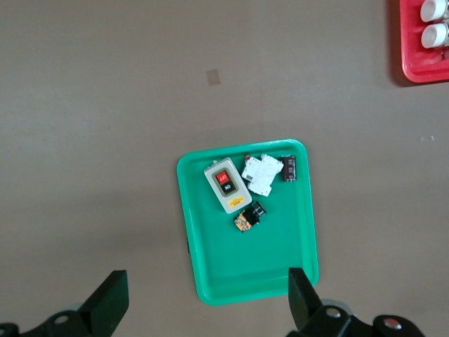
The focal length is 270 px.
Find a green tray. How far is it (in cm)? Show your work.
Pixel: (242, 281)
Opposite edges: (239, 145), (261, 297)
Apparent size = √((261 − 239)² + (297 − 145)²) = 154 px
Actual size ≈ 32.9 cm
Depth = focal length × actual size ÷ apparent size = 270 × 32.9 ÷ 154 = 57.7 cm
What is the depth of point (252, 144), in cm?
55.2
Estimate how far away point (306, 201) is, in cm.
57.1
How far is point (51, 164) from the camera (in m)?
0.553
